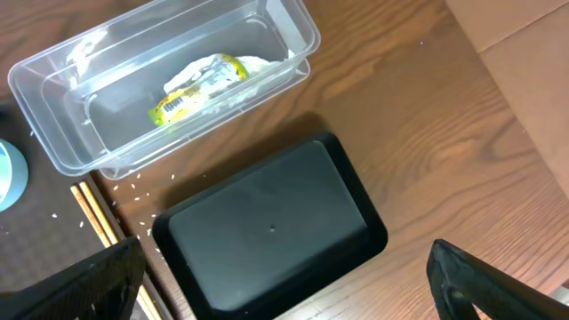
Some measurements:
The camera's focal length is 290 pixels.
Question: Does the TCP fall short of the light blue bowl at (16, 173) after 98 mm along its heading?
Answer: yes

Question: how far ahead along the gripper direction is the black tray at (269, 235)
(in mm)
Answer: 253 mm

Question: how much to nudge the hand left or right for the black tray
(in mm)
Answer: 19 mm to the left

Question: Does the light blue bowl lie on the left-hand or right-hand side of the gripper?
Answer: left

